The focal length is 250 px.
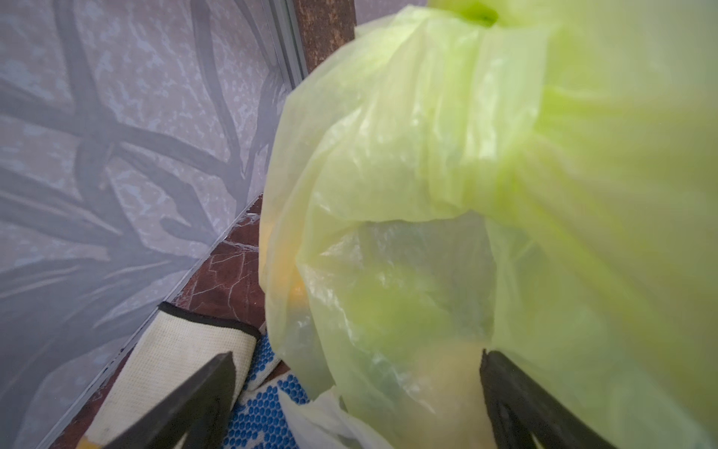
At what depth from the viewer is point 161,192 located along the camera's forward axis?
27.7 centimetres

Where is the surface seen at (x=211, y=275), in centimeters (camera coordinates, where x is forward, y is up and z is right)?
(24.6, -4.8, -14.3)

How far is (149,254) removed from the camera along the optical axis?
274mm

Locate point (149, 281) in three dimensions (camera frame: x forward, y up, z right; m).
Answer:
(0.277, -0.060, -0.230)

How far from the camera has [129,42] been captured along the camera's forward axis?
0.23 metres

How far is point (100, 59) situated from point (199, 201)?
150 millimetres

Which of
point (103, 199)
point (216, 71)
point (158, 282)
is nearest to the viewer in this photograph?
point (103, 199)

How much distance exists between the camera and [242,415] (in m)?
0.16

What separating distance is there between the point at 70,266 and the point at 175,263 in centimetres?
8.9

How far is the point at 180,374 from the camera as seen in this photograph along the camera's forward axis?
0.495 feet

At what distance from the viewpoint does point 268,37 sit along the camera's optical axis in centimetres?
38.6

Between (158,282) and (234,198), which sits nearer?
(158,282)

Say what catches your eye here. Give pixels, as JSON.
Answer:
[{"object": "yellow-green bag", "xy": [426, 175]}]

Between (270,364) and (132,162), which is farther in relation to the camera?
(132,162)

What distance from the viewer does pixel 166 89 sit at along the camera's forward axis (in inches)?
10.56

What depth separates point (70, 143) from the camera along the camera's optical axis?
0.679 feet

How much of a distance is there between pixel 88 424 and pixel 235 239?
0.16m
